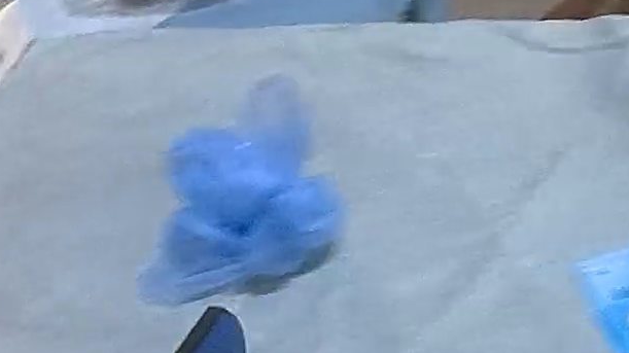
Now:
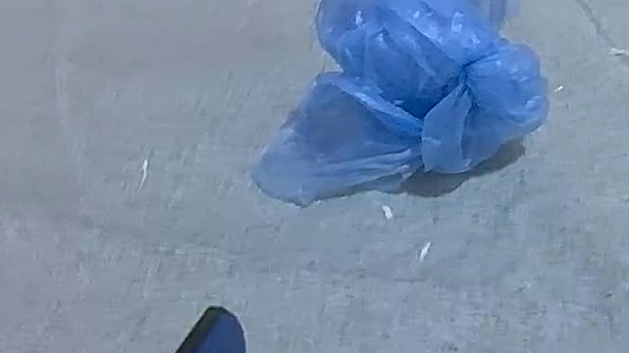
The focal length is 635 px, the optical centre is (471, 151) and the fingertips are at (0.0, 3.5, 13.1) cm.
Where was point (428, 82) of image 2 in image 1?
[246, 212]
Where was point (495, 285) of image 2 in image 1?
out of view
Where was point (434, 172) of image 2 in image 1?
[263, 276]
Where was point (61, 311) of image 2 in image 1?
out of view
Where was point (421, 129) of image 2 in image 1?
[247, 245]
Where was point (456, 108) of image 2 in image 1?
[269, 229]
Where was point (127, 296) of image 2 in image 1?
out of view
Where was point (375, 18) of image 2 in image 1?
[202, 167]
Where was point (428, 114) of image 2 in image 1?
[250, 235]
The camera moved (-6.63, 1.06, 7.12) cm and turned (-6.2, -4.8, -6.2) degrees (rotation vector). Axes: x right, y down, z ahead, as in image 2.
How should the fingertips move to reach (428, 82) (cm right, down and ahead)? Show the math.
Match in image 1: (246, 212)
Lens distortion: too large to triangulate
Depth by eye: about 21.5 cm
Right of the camera = (x - centre x) * depth / focal length = (428 - 471) * 21.5 / 635 = -1.5 cm
Down from the camera = (y - centre y) * depth / focal length = (82 - 151) * 21.5 / 635 = -2.3 cm
From the fingertips = (right, down, depth) - fingertips = (-1.5, -2.3, 21.5) - (0.0, 3.5, 13.1) = (-1.5, -5.8, 8.4) cm
Between the fingers? no
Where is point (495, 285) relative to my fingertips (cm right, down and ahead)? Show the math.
Match in image 1: out of view, so can't triangulate
Depth by eye: about 20.9 cm
Right of the camera = (x - centre x) * depth / focal length = (495 - 471) * 20.9 / 635 = 0.8 cm
Down from the camera = (y - centre y) * depth / focal length = (285 - 151) * 20.9 / 635 = 4.4 cm
From the fingertips = (right, down, depth) - fingertips = (0.8, 4.4, 20.9) - (0.0, 3.5, 13.1) = (0.8, 0.9, 7.8) cm
Between the fingers? no
